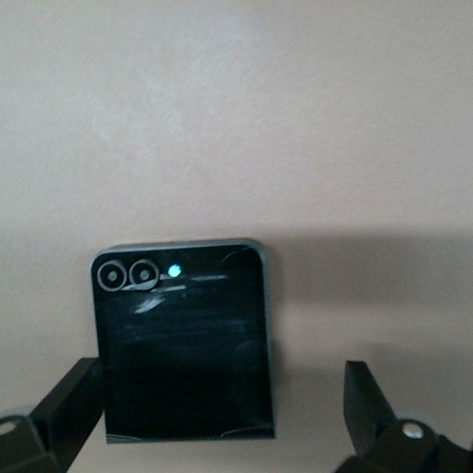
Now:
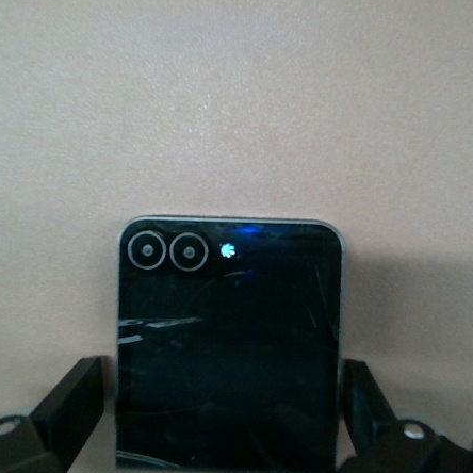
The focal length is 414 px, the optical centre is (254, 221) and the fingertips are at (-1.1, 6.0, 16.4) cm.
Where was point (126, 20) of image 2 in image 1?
[81, 92]
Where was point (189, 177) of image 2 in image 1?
[143, 212]
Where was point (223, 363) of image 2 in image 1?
[181, 358]
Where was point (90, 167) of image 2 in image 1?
[65, 210]
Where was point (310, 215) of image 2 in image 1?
[241, 232]
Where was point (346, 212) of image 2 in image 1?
[272, 224]
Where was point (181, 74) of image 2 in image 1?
[128, 130]
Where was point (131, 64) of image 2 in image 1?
[87, 125]
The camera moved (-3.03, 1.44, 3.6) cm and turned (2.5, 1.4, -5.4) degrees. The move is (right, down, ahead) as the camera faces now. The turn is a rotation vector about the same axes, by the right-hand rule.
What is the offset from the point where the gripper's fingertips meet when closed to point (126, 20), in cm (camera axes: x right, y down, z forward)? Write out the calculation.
Match in image 1: (81, 92)
Lens distortion: small
Corrected for the turn = (81, 92) rotated by (-2.5, -1.4, 5.4) degrees = (84, 94)
Shift in y = 94 - 20 = 74 px
Pixels from centre = 94 - 221 = -127 px
Depth = (focal length * move down - pixels from centre * move ahead) / shift = (414 * 1.44 - (-127) * 3.6) / 74 = (596.16 - (-457.2)) / 74 = 1053.36 / 74 = 14.2 cm
Right of the camera = (x - centre x) * depth / focal length = (126 - 254) * 14.2 / 414 = -4.4 cm
Down from the camera = (y - centre y) * depth / focal length = (20 - 221) * 14.2 / 414 = -6.9 cm
Offset = (right, down, depth) - fingertips = (-4.4, -6.9, 14.2) - (-1.1, 6.0, 16.4) = (-3.3, -12.9, -2.2) cm
Between the fingers? no
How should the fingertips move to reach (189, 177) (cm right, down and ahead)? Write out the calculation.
Match in image 1: (143, 212)
Lens distortion: small
Corrected for the turn = (143, 212) rotated by (-2.5, -1.4, 5.4) degrees = (133, 219)
Shift in x = 133 - 189 = -56 px
Pixels from centre = 133 - 254 = -121 px
Depth = (focal length * move right - pixels from centre * move ahead) / shift = (414 * (-3.03) - (-121) * 3.6) / (-56) = (-1254.42 - (-435.6)) / (-56) = -818.82 / (-56) = 14.6 cm
Right of the camera = (x - centre x) * depth / focal length = (189 - 254) * 14.6 / 414 = -2.3 cm
Down from the camera = (y - centre y) * depth / focal length = (177 - 221) * 14.6 / 414 = -1.6 cm
Offset = (right, down, depth) - fingertips = (-2.3, -1.6, 14.6) - (-1.1, 6.0, 16.4) = (-1.2, -7.6, -1.8) cm
Between the fingers? no
